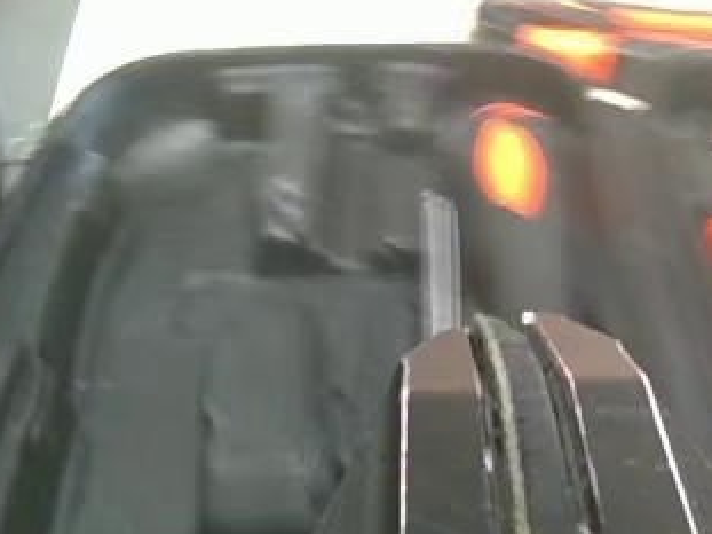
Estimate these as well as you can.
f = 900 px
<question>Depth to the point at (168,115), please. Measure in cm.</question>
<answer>~26 cm</answer>
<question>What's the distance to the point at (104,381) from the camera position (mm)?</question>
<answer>~204 mm</answer>
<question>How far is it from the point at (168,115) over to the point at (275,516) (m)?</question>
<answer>~0.13 m</answer>
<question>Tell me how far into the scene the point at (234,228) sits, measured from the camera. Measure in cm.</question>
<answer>~23 cm</answer>
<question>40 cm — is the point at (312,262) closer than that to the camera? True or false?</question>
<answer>true</answer>
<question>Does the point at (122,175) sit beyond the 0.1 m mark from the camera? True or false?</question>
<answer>true</answer>
